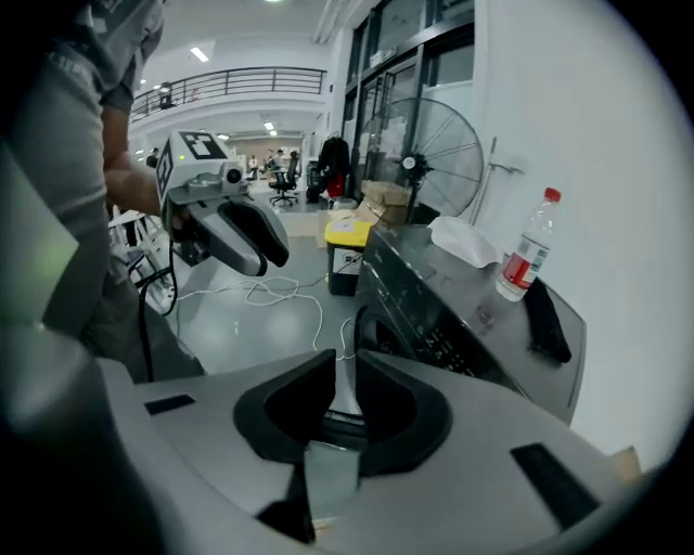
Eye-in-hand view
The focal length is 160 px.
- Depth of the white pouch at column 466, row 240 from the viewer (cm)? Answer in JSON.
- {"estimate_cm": 35.8}
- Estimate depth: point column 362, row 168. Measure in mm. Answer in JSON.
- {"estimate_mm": 2642}
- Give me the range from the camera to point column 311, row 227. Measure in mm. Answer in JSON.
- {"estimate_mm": 2523}
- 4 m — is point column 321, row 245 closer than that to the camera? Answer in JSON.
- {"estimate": true}
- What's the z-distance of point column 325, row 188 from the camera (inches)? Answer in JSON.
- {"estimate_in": 131.4}
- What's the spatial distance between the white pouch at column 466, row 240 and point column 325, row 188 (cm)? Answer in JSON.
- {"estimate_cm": 354.6}
